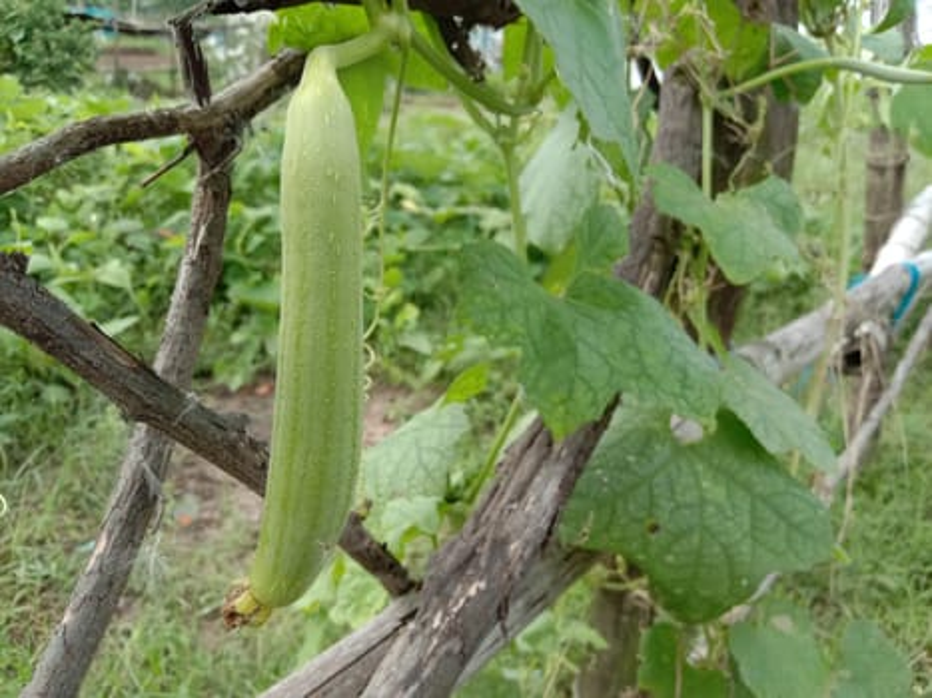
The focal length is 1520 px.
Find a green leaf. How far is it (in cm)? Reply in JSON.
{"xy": [695, 511], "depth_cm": 95.7}
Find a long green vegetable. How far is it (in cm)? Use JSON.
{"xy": [312, 349], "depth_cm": 63.3}
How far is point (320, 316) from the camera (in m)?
0.631
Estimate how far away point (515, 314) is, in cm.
84.8
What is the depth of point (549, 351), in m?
0.857
